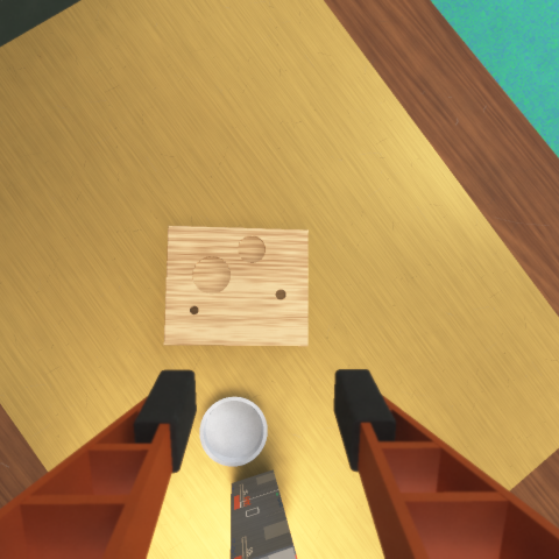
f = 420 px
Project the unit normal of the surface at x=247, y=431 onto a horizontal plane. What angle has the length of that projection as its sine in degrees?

0

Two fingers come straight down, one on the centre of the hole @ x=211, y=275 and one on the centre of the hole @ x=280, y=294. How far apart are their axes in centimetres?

5.7

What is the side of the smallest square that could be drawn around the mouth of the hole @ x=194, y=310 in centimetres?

0.7

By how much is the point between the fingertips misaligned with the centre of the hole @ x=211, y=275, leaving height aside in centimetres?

6.3

